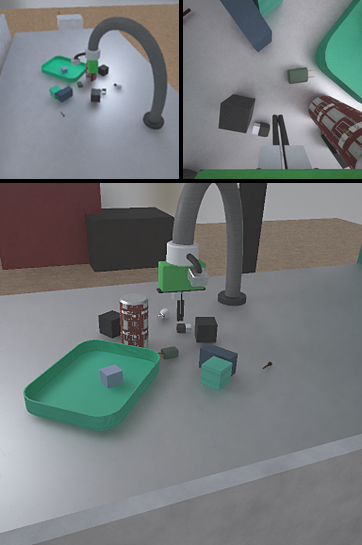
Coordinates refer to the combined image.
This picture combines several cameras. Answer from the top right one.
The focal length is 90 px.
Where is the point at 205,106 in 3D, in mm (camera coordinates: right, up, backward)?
(-151, -40, -195)

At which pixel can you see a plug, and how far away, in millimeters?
(298, 75), 159 millimeters

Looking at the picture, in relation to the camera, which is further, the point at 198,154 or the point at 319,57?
the point at 198,154

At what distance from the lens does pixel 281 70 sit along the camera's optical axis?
6.97 inches

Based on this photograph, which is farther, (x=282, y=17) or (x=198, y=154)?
(x=198, y=154)

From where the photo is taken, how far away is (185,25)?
0.507ft

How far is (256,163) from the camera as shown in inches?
9.44

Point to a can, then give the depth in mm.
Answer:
(340, 128), 112 mm

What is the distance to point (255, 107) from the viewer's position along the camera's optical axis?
19.7cm

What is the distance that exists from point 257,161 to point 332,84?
0.274 metres

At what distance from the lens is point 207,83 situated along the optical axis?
18.1 cm

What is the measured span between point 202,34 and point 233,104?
14.1 centimetres

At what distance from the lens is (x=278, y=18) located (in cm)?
15.4

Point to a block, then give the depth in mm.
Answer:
(236, 113), 145 mm

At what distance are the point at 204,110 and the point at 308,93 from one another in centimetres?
23.6

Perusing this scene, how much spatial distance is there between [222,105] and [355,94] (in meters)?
0.239

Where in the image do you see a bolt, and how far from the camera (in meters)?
(186,12), 0.145 meters

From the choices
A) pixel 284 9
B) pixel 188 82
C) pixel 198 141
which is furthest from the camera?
pixel 198 141

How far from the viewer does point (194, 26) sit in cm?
15.5

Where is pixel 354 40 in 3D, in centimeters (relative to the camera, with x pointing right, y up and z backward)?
(15.4, 9.1, -16.3)

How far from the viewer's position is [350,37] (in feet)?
0.529
